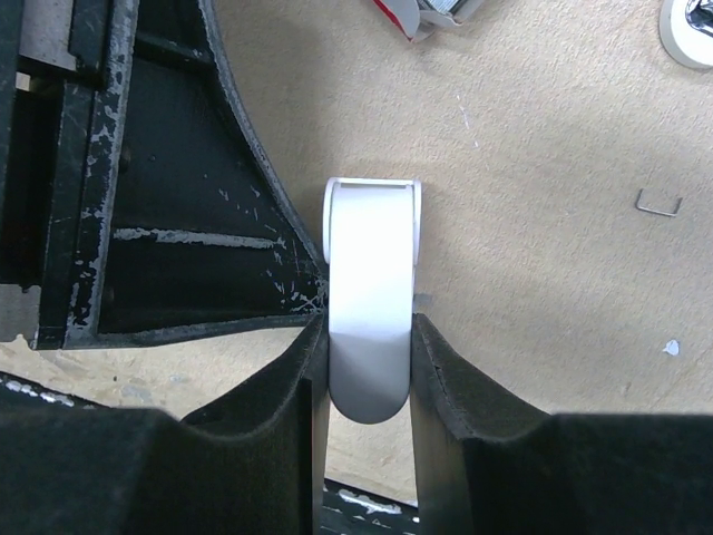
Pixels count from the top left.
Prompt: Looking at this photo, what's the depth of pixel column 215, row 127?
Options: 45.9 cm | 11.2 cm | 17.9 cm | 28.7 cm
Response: 11.2 cm

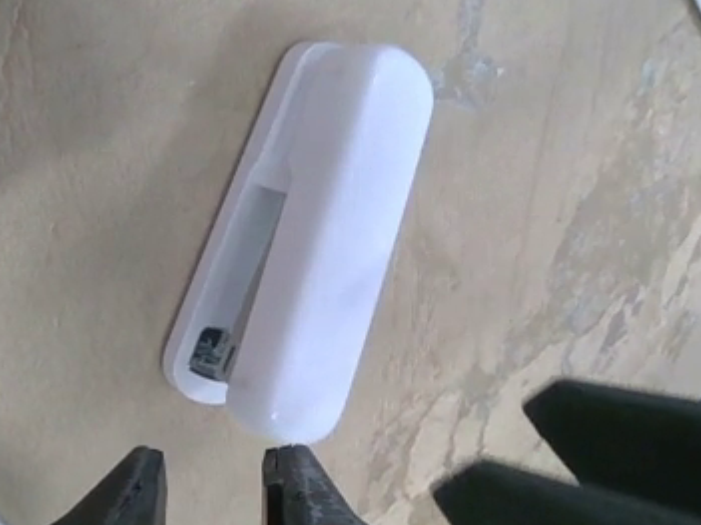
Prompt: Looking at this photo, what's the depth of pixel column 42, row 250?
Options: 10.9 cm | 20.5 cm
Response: 20.5 cm

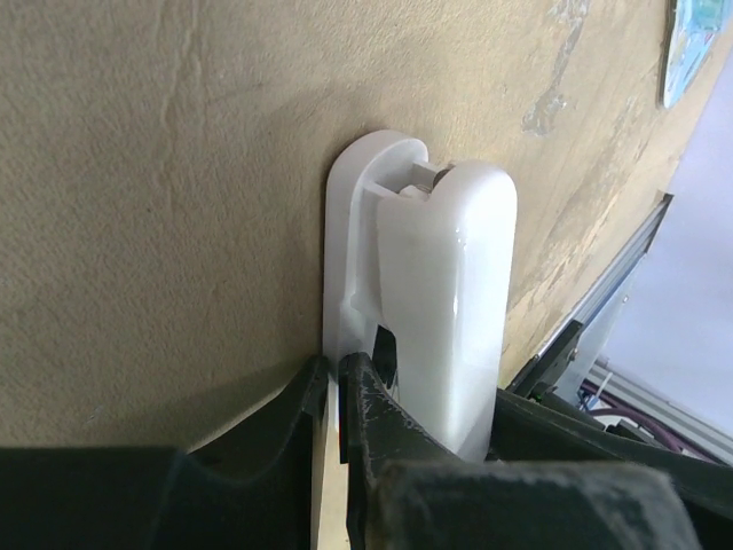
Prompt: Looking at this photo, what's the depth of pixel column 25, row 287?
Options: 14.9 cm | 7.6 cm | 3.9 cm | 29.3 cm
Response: 7.6 cm

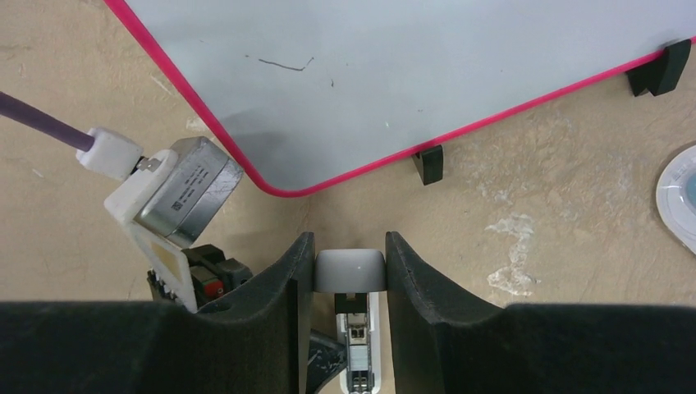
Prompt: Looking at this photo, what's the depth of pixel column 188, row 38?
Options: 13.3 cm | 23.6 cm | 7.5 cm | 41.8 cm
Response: 13.3 cm

